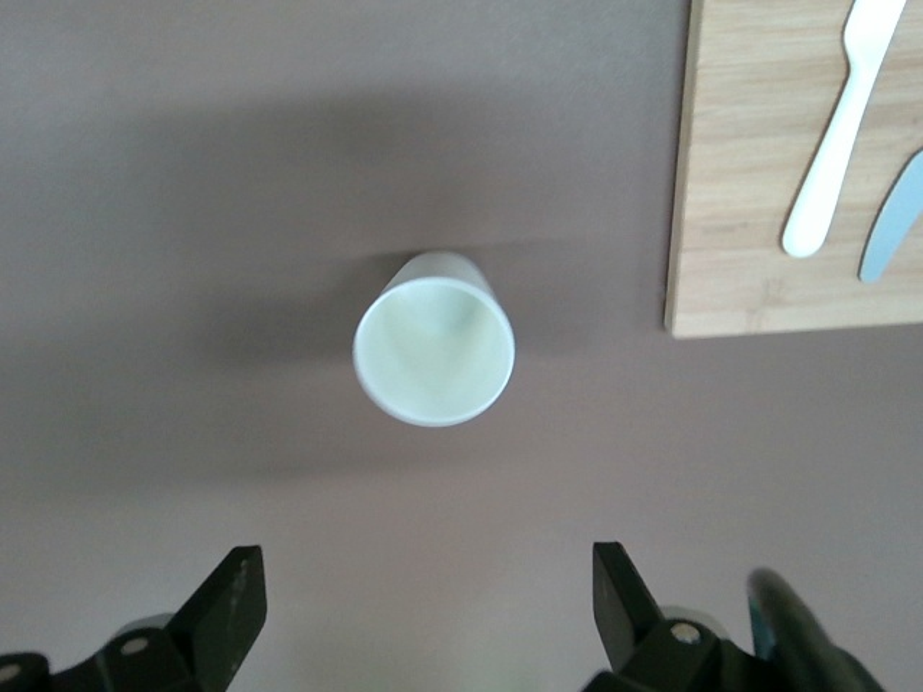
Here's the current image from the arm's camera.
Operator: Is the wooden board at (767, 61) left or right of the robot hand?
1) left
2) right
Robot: 2)
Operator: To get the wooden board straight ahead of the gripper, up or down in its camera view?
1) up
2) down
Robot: 1)
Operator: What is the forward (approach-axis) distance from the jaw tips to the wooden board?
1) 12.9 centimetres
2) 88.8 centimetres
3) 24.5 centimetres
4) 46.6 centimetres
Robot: 1)
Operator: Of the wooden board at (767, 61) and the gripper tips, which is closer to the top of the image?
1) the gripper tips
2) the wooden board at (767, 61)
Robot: 2)
